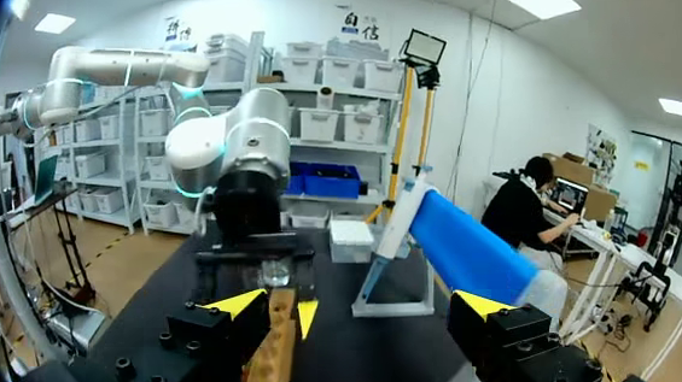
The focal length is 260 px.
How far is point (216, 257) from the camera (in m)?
0.239
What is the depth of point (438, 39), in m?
1.446
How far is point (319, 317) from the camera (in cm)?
44.1
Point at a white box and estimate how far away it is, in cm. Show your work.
Position in the image: (316, 122)
Endpoints: (301, 124), (336, 126)
Apparent size = sqrt((336 - 301)^2 + (126 - 124)^2) = 35 px
Real size: about 25.1 cm
Distance from the camera = focal length * real size / apparent size = 260 * 25.1 / 35 = 186.5 cm
